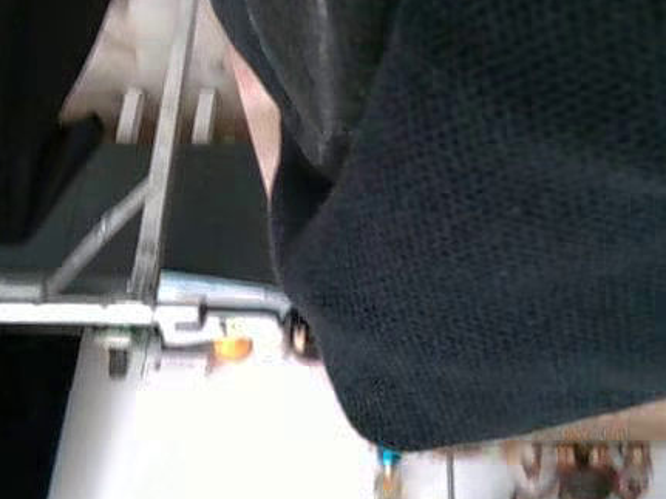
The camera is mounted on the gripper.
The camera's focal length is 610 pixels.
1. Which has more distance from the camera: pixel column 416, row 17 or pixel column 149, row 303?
pixel column 149, row 303
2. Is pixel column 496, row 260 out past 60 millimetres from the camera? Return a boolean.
true
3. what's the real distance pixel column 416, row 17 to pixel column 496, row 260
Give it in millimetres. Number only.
31
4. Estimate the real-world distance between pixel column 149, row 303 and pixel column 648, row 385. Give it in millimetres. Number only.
720
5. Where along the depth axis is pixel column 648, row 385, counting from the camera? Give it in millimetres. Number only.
83
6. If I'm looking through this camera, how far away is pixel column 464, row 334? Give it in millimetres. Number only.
77
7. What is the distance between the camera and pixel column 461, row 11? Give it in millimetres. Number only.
67
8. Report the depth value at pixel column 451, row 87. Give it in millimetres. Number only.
71
